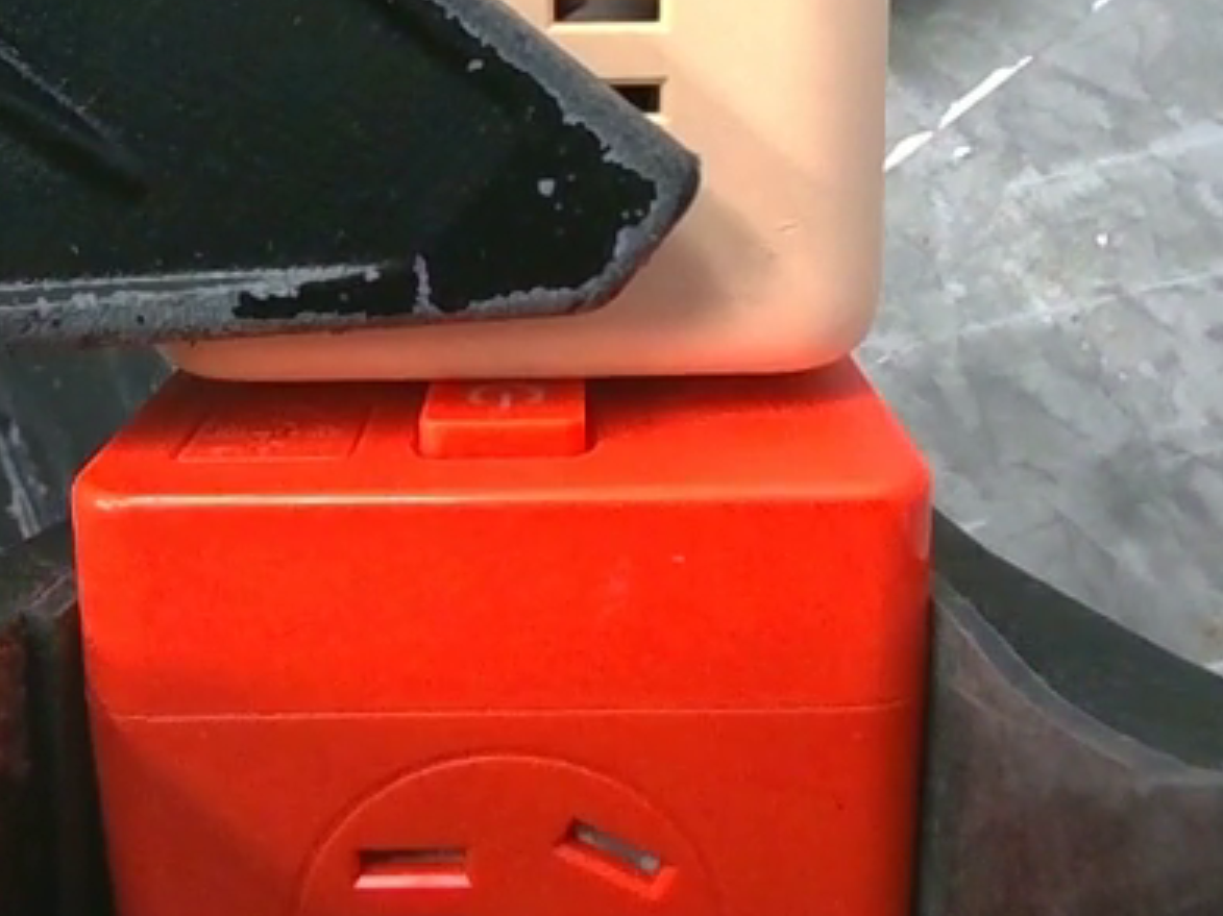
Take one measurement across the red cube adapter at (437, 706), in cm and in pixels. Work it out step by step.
Real size ≈ 5.6 cm
Edges: (92, 706), (921, 706)
Size in the image = 921 - 92 = 829 px
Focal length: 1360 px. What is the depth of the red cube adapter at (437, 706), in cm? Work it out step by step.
Distance = focal length · real size / size in the image = 1360 · 5.6 / 829 = 9.2 cm
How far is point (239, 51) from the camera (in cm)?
8.6
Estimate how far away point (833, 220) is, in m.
0.097
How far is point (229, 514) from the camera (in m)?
0.088
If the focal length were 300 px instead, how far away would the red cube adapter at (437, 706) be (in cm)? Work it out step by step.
Distance = focal length · real size / size in the image = 300 · 5.6 / 829 = 2.0 cm
